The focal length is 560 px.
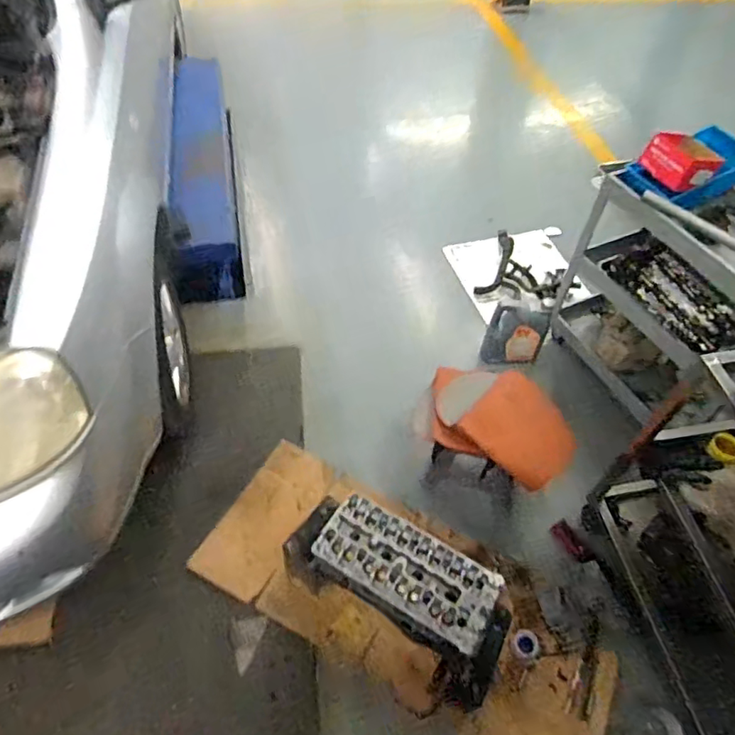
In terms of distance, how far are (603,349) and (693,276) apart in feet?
1.25

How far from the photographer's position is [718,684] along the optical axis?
142.8 cm

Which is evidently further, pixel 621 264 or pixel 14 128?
pixel 621 264

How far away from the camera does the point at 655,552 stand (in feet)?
5.14

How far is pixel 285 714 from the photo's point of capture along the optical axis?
1.50m

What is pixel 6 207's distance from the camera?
1.25 m

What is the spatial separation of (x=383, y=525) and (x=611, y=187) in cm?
124.3

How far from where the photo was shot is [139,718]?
1.50 meters

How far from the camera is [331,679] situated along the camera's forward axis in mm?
1508

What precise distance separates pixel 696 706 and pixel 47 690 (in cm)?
174.7

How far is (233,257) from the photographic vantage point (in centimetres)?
226.5

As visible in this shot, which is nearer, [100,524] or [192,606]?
[100,524]

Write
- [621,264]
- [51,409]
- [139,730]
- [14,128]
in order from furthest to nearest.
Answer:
[621,264] → [139,730] → [14,128] → [51,409]

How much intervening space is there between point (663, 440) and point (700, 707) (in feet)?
2.30

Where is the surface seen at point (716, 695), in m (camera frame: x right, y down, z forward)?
(0.907, 0.851, 1.426)

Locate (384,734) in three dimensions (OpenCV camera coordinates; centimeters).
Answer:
(4.5, 94.8, 144.8)

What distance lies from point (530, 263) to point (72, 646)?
217.4cm

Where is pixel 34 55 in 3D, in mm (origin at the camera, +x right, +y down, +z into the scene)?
(-802, -753, 1393)

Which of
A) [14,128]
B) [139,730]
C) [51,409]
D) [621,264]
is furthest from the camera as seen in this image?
[621,264]

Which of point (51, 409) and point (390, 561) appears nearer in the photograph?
point (51, 409)

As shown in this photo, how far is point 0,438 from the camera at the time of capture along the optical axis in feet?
3.52

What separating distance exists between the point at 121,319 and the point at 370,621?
1018 mm

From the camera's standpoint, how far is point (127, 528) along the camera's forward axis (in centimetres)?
159.3
